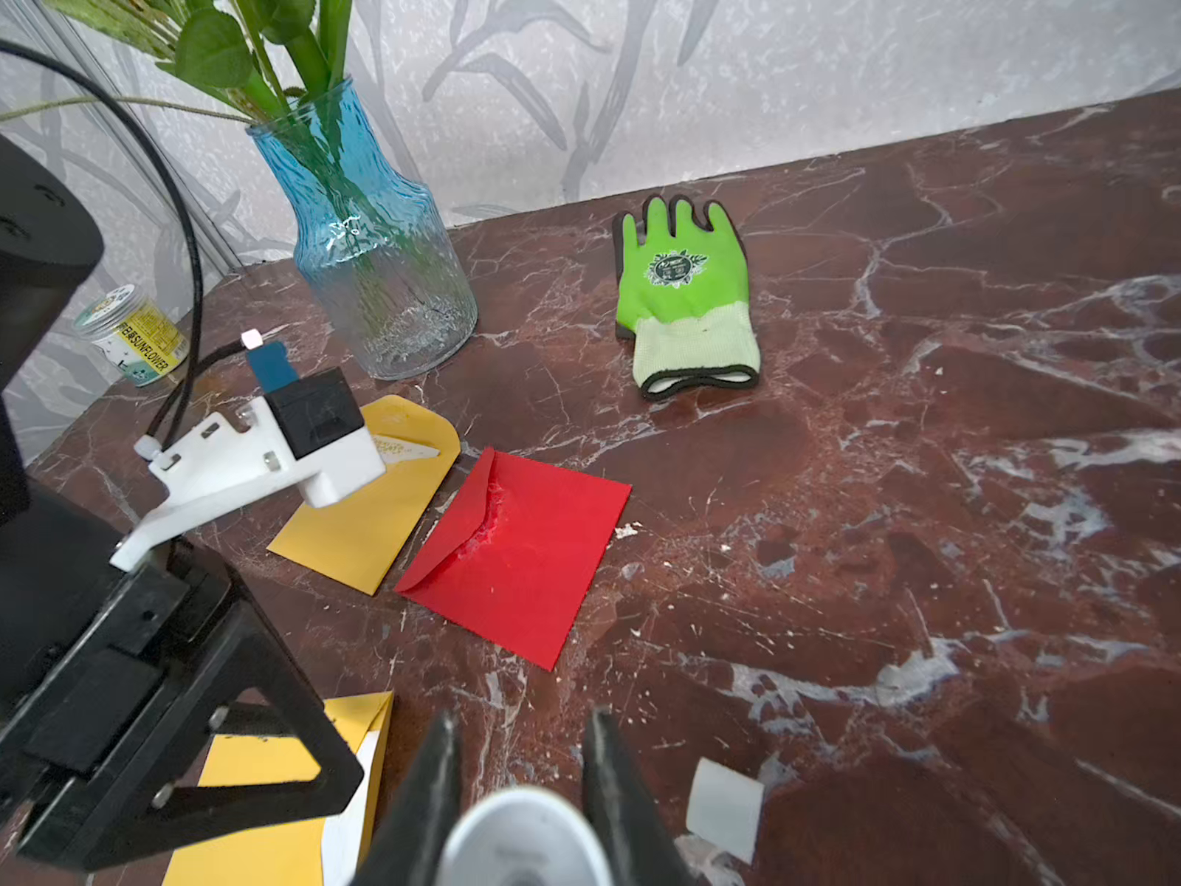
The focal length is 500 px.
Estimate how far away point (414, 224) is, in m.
0.386
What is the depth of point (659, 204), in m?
0.446
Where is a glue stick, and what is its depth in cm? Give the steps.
Position in the image: (520, 837)
Edge pixels: (448, 835), (596, 835)
Apparent size = 596 - 448 = 148 px
True size ≈ 1.9 cm
Distance = focal length × true size / apparent size = 500 × 1.9 / 148 = 6.4 cm
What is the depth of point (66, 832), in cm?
12.5
